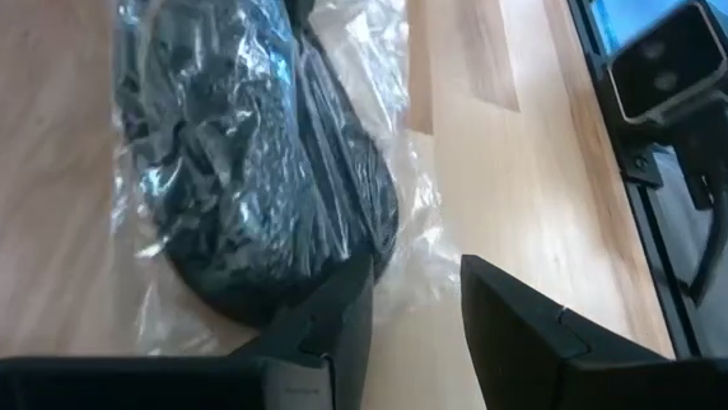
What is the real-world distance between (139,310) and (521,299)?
79mm

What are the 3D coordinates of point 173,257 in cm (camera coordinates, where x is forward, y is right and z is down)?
(9.0, -4.1, 1.1)

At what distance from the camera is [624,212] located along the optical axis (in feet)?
0.553

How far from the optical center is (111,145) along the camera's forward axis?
0.347 feet

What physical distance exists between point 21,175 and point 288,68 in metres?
0.066

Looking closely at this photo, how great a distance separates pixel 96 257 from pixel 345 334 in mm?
64

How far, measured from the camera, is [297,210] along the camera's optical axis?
10.1cm

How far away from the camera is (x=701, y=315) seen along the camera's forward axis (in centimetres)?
15.8

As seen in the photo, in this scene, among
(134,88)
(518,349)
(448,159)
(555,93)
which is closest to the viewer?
(518,349)

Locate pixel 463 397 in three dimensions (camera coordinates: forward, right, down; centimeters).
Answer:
(11.0, 2.7, 5.2)

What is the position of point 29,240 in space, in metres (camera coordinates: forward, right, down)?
(0.091, -0.072, 0.008)

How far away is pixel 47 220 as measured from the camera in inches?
3.70

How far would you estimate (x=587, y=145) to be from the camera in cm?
17.9

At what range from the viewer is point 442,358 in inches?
4.43

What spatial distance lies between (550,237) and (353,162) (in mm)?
81

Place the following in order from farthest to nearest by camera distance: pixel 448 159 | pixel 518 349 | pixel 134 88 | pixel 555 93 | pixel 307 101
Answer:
1. pixel 555 93
2. pixel 448 159
3. pixel 307 101
4. pixel 134 88
5. pixel 518 349

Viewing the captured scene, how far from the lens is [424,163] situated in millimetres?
140

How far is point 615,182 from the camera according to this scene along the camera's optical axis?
175 millimetres

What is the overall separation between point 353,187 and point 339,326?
0.052 m

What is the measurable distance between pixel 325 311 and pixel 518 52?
0.554ft

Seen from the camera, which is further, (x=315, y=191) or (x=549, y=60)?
(x=549, y=60)

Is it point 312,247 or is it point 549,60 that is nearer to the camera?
point 312,247
